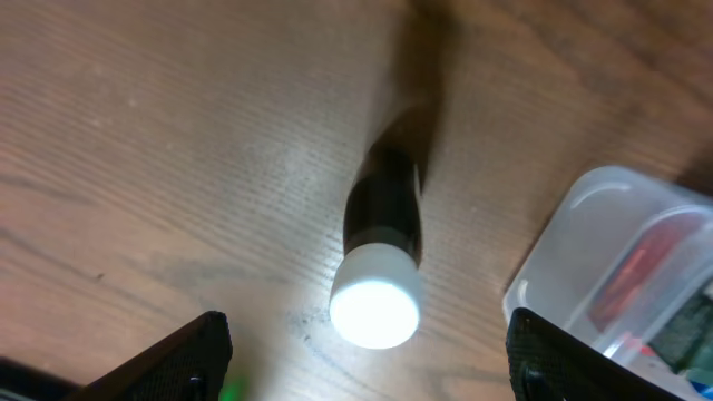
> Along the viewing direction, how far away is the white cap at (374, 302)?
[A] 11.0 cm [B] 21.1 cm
A
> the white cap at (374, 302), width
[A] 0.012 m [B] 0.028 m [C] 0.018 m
B
